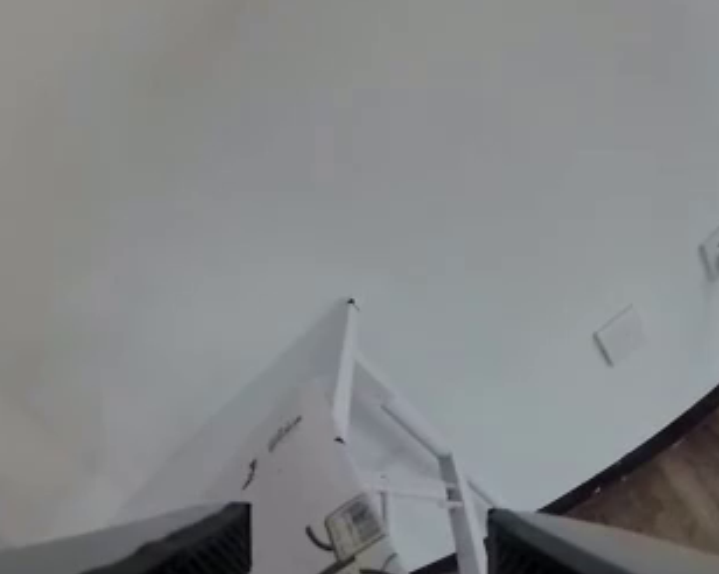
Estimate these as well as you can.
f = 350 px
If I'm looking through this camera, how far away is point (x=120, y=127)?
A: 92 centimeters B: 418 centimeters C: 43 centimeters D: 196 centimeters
C: 43 centimeters
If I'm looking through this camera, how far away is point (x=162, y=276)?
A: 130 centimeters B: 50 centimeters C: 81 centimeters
B: 50 centimeters
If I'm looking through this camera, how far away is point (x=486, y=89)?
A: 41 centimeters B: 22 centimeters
A: 41 centimeters
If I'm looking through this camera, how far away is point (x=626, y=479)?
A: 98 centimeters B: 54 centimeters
B: 54 centimeters
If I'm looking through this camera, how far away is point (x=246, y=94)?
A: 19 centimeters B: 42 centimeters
B: 42 centimeters
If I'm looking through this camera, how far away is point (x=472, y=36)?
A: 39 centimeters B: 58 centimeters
A: 39 centimeters
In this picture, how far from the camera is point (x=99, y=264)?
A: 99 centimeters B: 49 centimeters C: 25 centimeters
B: 49 centimeters
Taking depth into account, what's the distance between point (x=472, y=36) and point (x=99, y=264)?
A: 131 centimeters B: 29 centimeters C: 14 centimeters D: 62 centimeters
D: 62 centimeters
